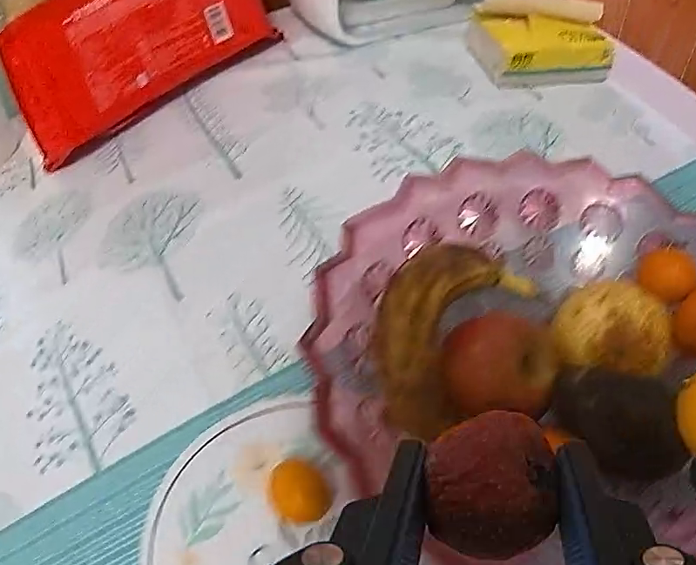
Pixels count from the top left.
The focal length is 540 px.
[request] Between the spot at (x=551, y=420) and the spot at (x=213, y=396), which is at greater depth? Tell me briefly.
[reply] The spot at (x=213, y=396) is the more distant one.
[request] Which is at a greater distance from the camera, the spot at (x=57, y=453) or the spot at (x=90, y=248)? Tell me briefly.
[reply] The spot at (x=90, y=248) is deeper.
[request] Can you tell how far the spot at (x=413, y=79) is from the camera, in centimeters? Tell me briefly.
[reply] About 52 cm.
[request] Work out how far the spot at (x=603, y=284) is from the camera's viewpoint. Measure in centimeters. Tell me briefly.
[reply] The depth is 27 cm.
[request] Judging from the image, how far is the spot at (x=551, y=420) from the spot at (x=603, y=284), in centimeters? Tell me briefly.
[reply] They're about 9 cm apart.
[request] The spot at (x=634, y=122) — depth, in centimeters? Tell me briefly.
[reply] 47 cm from the camera.
